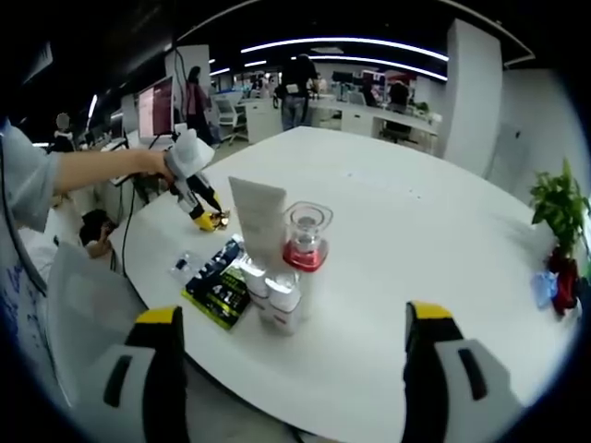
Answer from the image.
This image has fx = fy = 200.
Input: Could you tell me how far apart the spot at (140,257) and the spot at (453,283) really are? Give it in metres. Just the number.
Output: 0.633
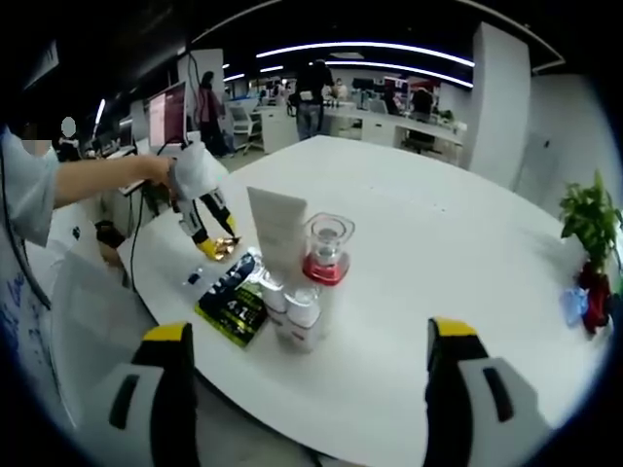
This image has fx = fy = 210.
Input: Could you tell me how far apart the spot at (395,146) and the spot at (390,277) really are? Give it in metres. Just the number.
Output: 2.308
